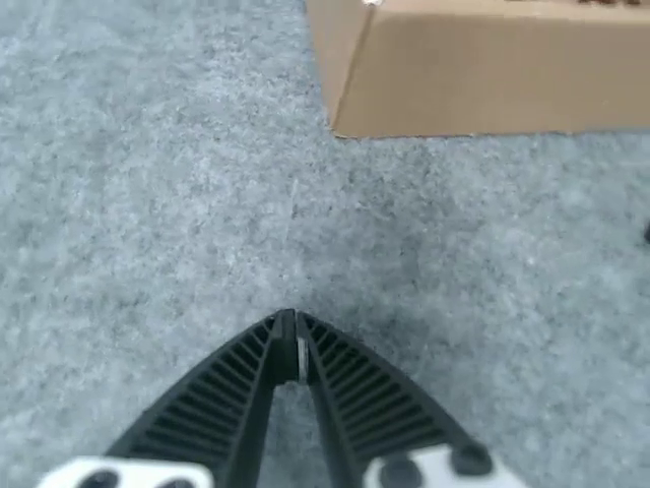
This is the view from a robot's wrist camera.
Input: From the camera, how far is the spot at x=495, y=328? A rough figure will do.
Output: About 0.18m.
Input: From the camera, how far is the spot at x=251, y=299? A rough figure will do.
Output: About 0.17m.
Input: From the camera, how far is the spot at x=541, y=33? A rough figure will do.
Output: About 0.16m.
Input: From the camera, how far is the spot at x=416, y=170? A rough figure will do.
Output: About 0.20m.
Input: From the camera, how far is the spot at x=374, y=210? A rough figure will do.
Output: About 0.19m.
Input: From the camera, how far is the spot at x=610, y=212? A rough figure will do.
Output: About 0.21m.
